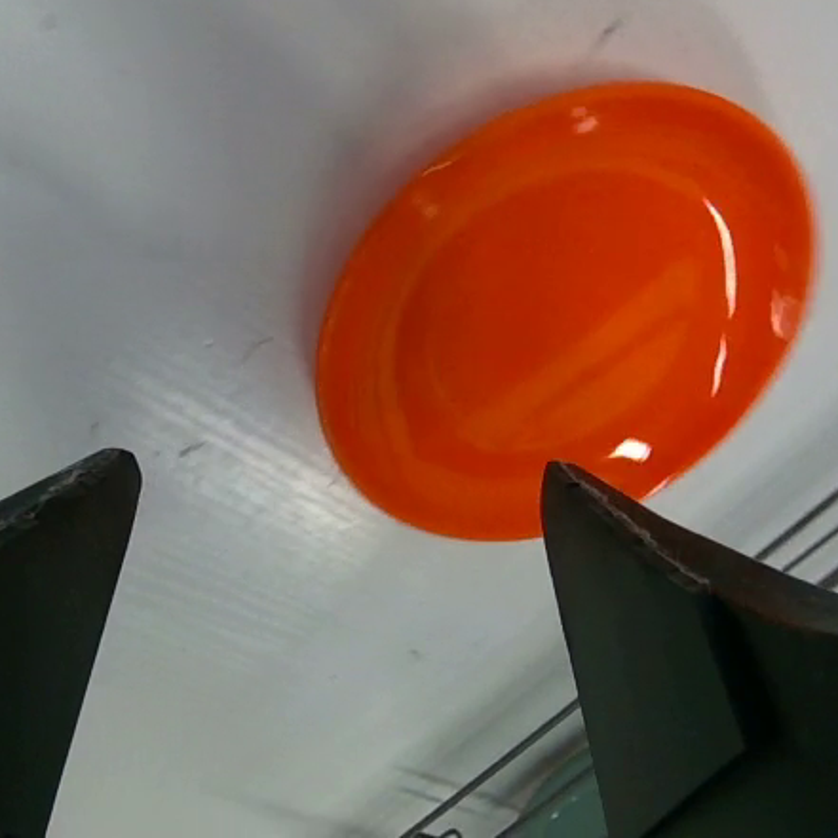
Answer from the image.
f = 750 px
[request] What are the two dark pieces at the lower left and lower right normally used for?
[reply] They are gripper fingers, normally used for grasping and holding things.
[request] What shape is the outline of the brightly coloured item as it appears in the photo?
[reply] It looks oval.
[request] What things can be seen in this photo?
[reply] There is a shiny orange-red plate on a pale surface, two dark gripper fingers, some metal wires and part of something greenish at the bottom.
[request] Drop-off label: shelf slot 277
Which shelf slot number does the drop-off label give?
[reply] Slot 277.
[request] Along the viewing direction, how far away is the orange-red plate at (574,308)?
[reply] About 22.5cm.
